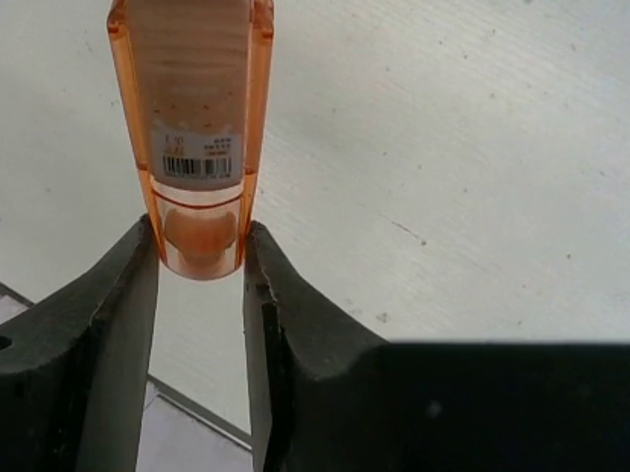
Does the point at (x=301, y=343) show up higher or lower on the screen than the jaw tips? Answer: lower
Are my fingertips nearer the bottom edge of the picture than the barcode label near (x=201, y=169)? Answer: yes
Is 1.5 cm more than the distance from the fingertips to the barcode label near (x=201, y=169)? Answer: no
